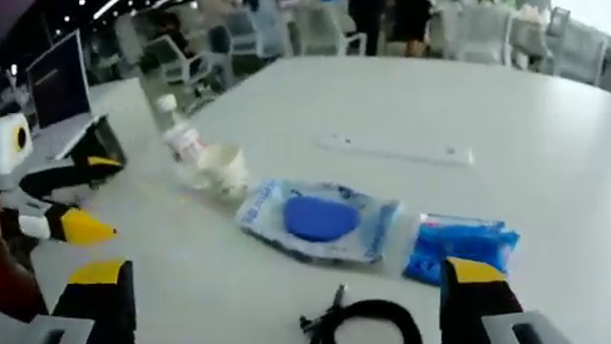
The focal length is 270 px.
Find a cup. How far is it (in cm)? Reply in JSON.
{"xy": [222, 165], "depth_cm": 37.6}
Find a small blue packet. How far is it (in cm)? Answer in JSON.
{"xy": [473, 240], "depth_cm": 22.8}
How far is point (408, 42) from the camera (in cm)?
220.7
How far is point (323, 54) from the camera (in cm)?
237.6
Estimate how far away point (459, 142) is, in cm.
42.0
